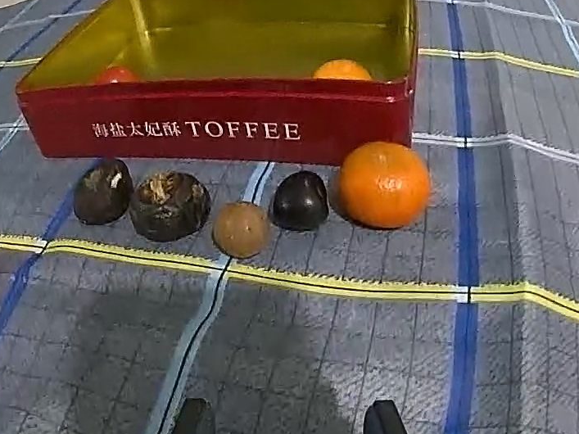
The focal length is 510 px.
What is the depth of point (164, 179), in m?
0.225
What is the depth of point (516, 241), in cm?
21.0
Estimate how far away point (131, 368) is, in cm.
19.3
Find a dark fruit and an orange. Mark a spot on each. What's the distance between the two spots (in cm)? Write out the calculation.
Dark fruit: pixel (169, 205), depth: about 22.0 cm
Orange: pixel (383, 186), depth: about 20.7 cm
Difference in the image plane: about 9.3 cm
Depth difference = 22.0 - 20.7 = 1.3 cm
Straight-line distance = sqrt(difference in the image plane^2 + depth difference^2) = sqrt(9.3^2 + 1.3^2) = 9.4 cm
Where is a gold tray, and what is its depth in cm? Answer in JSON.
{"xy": [238, 23], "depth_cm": 37.2}
